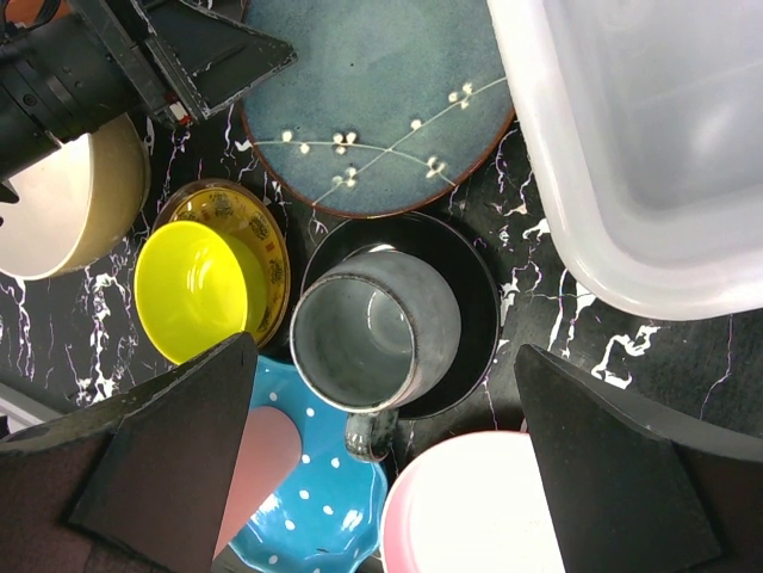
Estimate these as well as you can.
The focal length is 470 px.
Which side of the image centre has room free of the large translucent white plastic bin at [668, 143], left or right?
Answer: left
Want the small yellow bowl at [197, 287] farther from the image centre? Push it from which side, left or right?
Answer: right
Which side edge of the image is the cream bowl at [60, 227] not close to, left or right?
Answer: right
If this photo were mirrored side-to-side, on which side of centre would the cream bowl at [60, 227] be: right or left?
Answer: right
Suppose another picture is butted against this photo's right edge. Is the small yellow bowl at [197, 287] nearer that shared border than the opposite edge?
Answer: no
